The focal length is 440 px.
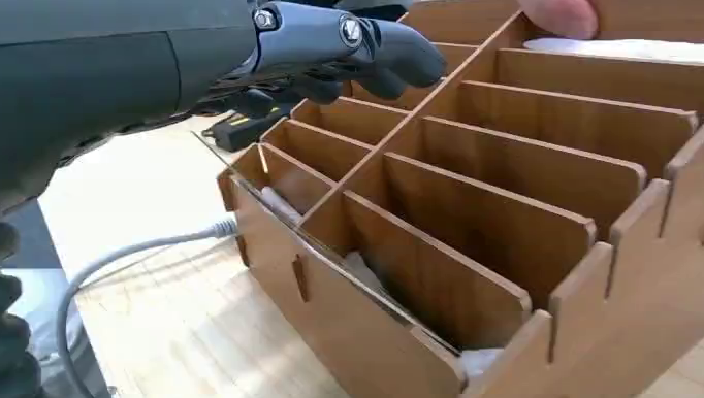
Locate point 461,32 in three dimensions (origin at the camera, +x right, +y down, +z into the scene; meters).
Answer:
(0.061, -0.093, 0.253)

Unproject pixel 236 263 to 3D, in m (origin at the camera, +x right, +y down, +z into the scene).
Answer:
(-0.081, 0.045, 0.306)

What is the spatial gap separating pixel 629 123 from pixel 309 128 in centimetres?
15.1

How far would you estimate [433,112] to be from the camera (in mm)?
196

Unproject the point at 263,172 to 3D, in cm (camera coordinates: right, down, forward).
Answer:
(-5.6, -1.7, 27.8)

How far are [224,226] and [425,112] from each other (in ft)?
0.629

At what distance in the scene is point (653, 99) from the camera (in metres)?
0.158

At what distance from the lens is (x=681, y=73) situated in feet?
0.489

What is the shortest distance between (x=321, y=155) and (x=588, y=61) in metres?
0.131

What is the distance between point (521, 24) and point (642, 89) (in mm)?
70

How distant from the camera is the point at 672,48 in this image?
0.168m

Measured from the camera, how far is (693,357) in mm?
192

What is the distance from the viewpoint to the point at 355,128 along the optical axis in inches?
9.79

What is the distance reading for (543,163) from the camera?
15.0 centimetres

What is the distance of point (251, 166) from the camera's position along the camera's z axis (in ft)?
0.908

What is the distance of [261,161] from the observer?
277mm
